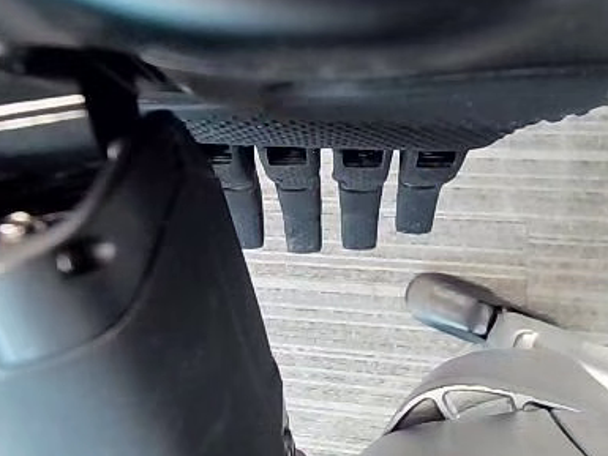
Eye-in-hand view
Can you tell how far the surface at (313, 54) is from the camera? The surface at (313, 54) sits 5.5 cm from the camera.
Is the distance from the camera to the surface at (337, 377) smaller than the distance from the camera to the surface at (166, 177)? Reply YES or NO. NO
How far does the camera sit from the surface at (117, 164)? The surface at (117, 164) is at a depth of 5.4 cm.
